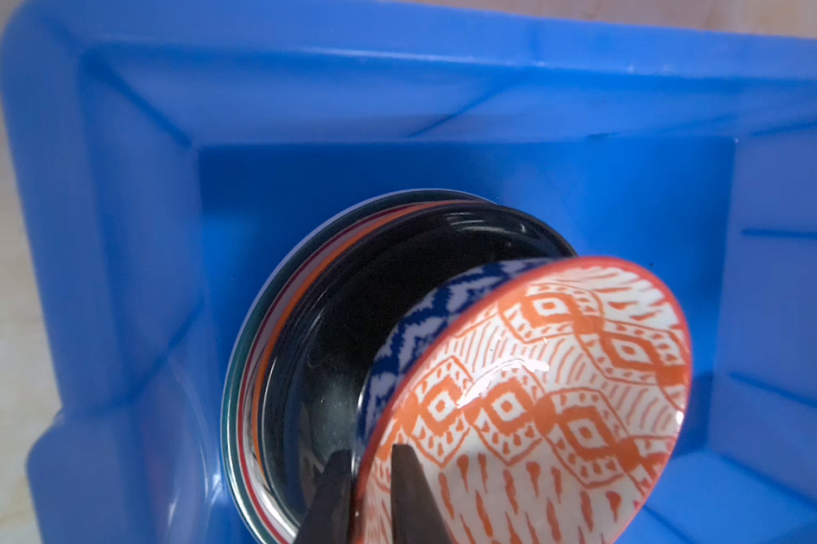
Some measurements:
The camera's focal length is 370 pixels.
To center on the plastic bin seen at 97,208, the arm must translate left.
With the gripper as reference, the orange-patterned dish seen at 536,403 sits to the right.
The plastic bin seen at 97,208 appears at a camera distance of 3 in.
